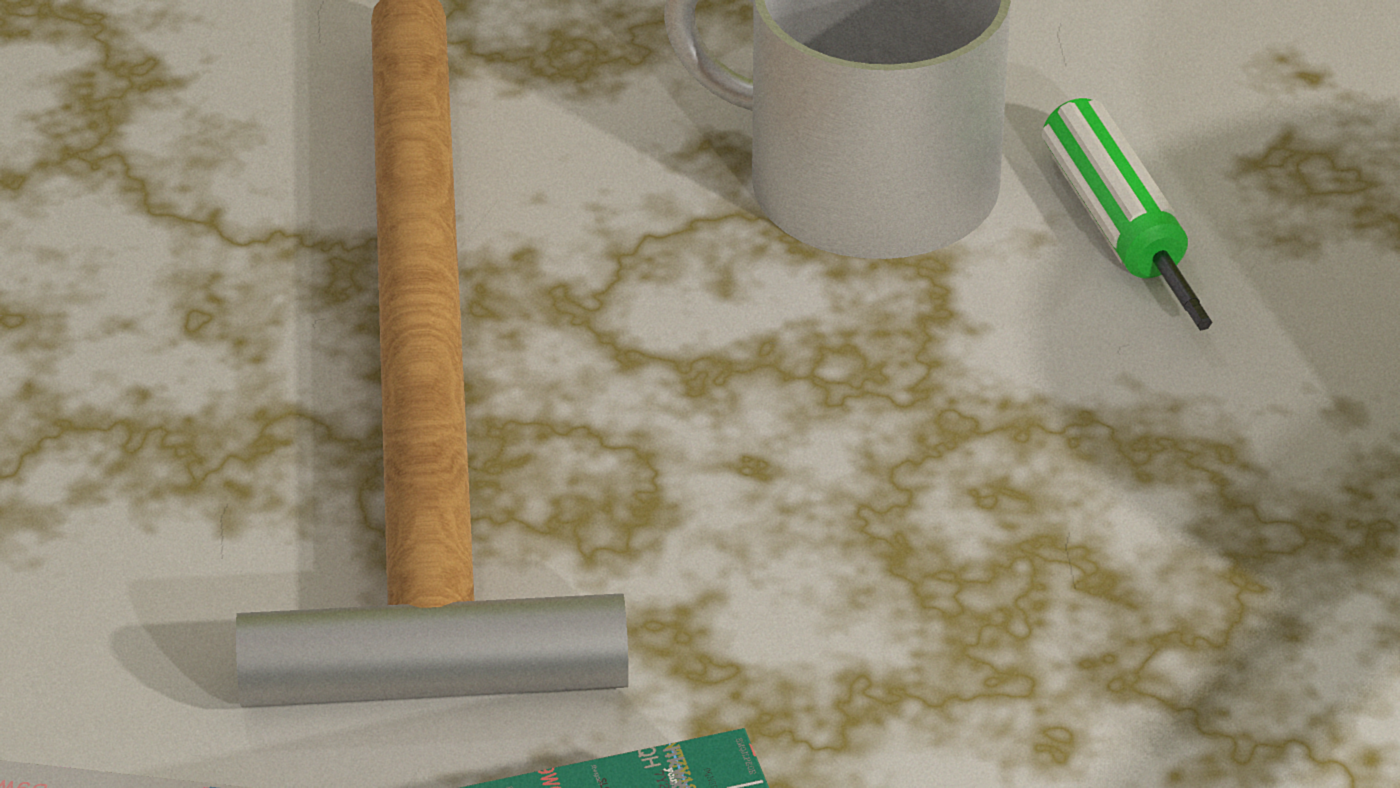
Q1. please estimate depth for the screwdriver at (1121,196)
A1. roughly 1.40 meters

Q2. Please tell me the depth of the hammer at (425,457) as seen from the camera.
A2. roughly 1.30 meters

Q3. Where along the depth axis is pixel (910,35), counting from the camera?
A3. roughly 1.44 meters

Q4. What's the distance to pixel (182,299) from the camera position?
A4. roughly 1.39 meters

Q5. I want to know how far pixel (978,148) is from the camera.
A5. roughly 1.40 meters

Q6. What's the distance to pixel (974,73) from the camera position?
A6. roughly 1.37 meters

